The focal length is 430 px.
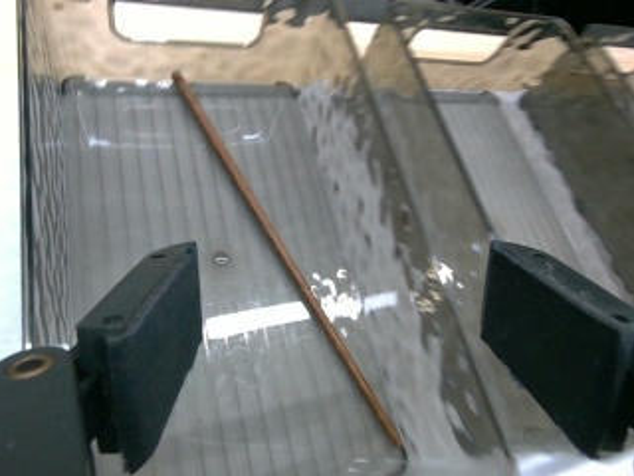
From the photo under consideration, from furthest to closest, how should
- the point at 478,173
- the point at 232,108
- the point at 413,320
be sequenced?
the point at 478,173 > the point at 232,108 > the point at 413,320

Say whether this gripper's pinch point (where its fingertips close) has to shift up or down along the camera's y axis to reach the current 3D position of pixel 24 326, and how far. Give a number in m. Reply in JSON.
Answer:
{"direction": "down", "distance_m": 0.019}

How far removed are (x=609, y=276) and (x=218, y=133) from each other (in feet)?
0.939

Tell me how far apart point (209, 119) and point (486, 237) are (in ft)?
0.576

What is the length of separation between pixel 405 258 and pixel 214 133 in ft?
0.460

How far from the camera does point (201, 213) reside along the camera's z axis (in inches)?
9.57

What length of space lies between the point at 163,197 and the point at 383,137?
0.125 metres

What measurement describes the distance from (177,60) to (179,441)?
21.7cm

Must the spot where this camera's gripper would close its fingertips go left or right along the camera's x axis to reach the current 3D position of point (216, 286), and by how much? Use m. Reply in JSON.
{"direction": "left", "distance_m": 0.061}

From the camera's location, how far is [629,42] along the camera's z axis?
1.183 feet

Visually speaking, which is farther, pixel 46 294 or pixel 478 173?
pixel 478 173

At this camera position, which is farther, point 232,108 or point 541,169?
point 541,169

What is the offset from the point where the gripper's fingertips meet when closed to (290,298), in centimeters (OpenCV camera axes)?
(-2.2, 2.6, 12.3)

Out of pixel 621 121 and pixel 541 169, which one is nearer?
pixel 621 121

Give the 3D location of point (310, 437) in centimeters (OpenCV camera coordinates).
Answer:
(-0.4, 9.7, 21.0)

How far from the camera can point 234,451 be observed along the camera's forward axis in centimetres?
19.7

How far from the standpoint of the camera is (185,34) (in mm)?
251

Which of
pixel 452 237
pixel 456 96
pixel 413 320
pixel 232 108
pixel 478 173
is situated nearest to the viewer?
pixel 413 320

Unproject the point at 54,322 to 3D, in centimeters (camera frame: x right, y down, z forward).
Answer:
(-10.0, 3.2, 16.1)

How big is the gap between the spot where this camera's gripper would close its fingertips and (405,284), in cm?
9.9

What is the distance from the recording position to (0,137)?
227mm

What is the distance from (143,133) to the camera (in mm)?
255

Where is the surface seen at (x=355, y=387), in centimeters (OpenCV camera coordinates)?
(2.0, 7.9, 22.7)

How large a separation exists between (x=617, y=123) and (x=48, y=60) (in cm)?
35.2

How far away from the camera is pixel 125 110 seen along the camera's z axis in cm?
25.8

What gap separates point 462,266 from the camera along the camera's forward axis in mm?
221

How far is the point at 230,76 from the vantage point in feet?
0.943
